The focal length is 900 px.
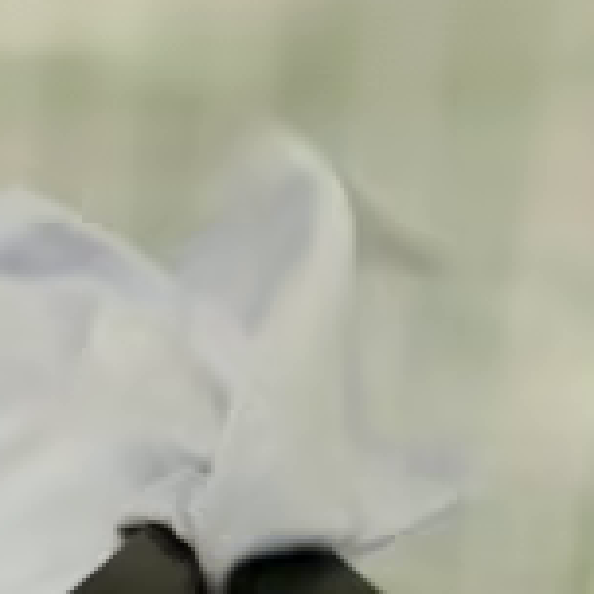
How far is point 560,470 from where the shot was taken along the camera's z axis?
33.6 cm

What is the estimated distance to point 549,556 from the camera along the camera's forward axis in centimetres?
33.5

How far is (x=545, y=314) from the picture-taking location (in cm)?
34.5

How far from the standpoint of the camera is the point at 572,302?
0.34m

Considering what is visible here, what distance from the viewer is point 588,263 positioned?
0.34 m

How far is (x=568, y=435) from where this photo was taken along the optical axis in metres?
0.34

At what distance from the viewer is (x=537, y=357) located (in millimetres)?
345

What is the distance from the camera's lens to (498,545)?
341 millimetres

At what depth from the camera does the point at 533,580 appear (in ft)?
1.10
